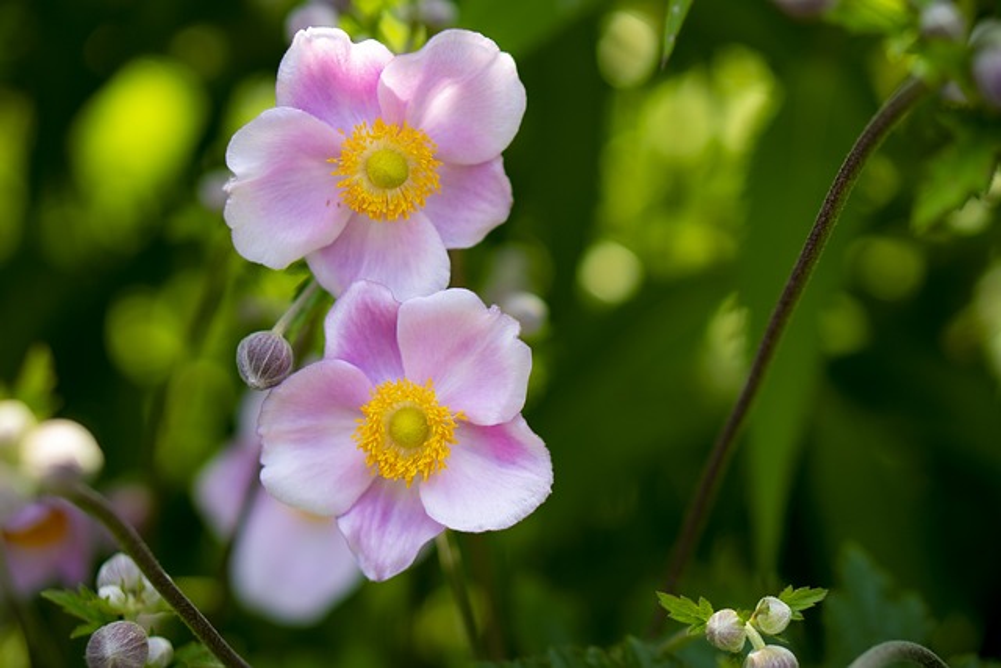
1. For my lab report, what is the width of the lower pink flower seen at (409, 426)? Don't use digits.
two inches
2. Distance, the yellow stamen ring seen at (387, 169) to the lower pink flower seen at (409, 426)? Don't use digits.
two inches
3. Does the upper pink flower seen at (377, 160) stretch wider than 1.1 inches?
yes
